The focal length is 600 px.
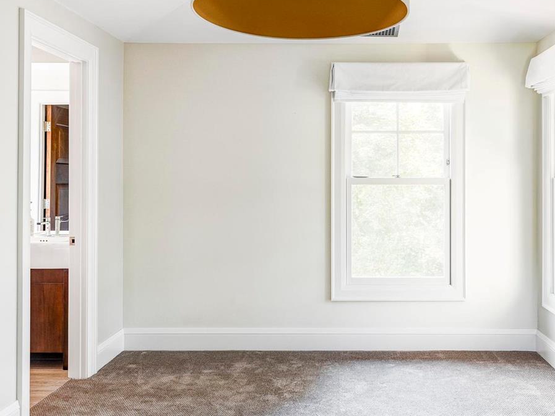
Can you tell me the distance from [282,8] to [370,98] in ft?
7.62

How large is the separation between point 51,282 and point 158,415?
57.0 inches

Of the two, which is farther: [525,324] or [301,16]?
[525,324]

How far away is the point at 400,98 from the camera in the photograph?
434 centimetres

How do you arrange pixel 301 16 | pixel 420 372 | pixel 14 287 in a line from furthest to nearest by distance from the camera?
pixel 420 372, pixel 14 287, pixel 301 16

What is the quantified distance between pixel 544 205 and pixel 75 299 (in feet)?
10.7

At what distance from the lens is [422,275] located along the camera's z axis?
14.7 ft

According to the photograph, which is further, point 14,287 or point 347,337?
point 347,337

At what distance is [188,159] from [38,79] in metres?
1.81

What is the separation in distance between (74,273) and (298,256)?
5.03 ft

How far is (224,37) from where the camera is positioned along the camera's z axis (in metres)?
4.33

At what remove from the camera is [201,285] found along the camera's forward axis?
463cm

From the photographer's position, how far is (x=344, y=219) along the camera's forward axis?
4.48m

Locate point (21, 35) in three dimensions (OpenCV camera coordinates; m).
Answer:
(-1.29, -0.89, 3.17)

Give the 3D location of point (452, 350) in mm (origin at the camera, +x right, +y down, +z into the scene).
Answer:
(1311, 1060, 4430)

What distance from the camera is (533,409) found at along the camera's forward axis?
129 inches

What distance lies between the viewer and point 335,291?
4494 mm

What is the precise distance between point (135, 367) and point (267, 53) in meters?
2.42

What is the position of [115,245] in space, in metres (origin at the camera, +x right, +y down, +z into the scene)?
(-1.16, 0.27, 4.54)

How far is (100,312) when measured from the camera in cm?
431

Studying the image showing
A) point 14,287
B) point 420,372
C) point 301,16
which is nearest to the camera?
point 301,16

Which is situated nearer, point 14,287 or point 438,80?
point 14,287

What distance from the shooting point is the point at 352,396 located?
3.59 meters
